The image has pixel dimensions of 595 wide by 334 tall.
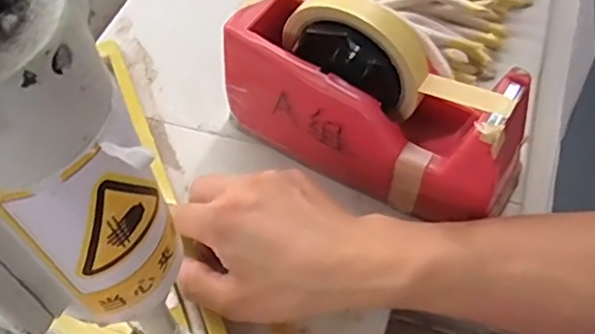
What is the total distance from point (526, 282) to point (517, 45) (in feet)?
0.770

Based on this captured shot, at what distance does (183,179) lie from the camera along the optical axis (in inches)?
17.81

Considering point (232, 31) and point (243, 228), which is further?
point (232, 31)

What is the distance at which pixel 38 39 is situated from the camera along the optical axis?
147 millimetres

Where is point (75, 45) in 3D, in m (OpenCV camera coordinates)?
(-0.057, -0.031, 0.156)

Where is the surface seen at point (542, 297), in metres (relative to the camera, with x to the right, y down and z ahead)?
(0.132, 0.071, 0.342)

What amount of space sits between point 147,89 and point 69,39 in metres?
0.356

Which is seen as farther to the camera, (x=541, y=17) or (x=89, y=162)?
(x=541, y=17)

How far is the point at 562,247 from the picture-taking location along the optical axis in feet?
1.155

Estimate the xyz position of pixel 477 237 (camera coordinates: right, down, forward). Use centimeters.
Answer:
(10.2, 4.0, 35.7)

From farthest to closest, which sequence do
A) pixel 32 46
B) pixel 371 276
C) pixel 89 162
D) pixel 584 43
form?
pixel 584 43, pixel 371 276, pixel 89 162, pixel 32 46

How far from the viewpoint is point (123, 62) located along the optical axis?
1.689 feet

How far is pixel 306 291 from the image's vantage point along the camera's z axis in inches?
13.53

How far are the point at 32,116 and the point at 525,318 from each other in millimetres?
291

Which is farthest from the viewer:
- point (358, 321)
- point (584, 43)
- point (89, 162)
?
point (584, 43)

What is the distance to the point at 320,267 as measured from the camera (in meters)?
0.343

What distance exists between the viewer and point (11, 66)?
0.142 m

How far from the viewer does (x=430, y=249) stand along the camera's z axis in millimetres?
351

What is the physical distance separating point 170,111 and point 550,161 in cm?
32.2

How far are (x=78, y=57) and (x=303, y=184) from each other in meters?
0.236

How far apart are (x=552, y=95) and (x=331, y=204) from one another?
262 millimetres

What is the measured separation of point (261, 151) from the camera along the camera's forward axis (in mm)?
463

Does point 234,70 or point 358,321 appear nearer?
point 358,321
